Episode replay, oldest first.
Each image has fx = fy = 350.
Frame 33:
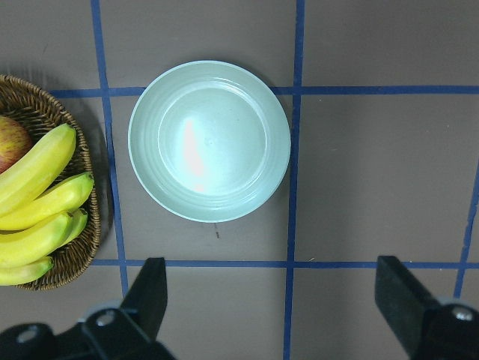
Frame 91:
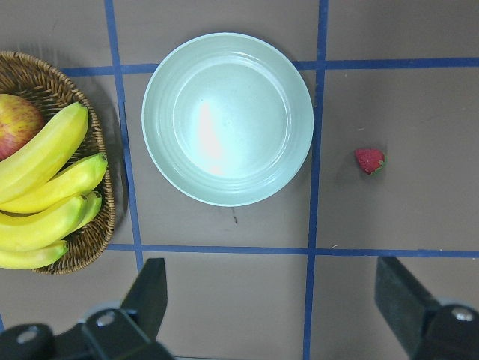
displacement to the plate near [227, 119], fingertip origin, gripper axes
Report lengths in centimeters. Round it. Left by 4 cm, up by 6 cm and forward by 28 cm
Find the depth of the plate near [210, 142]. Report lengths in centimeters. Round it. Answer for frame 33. 44 cm
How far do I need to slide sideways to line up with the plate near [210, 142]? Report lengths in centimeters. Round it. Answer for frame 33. Left by 6 cm
